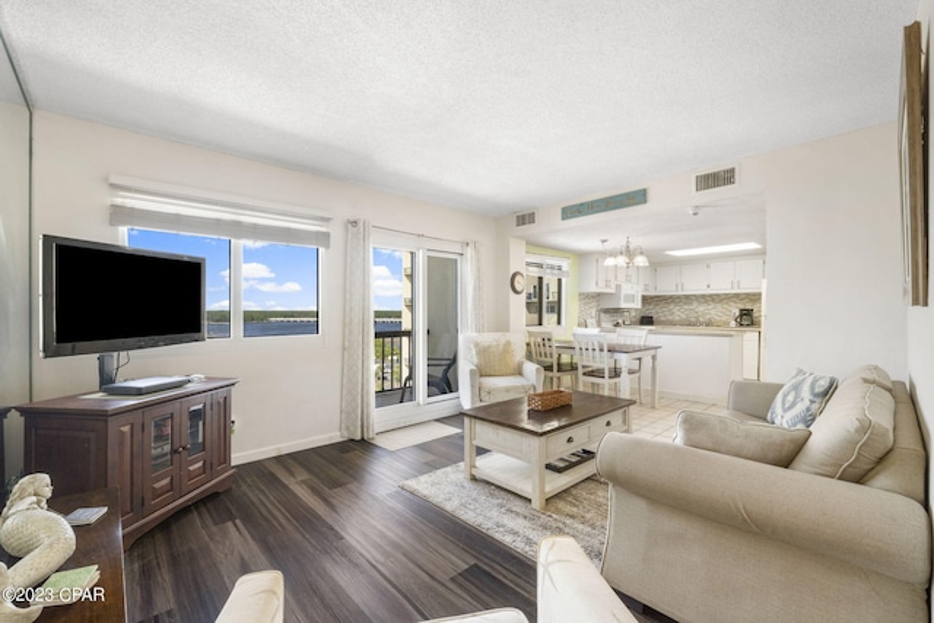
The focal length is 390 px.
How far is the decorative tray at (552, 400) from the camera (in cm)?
284.4
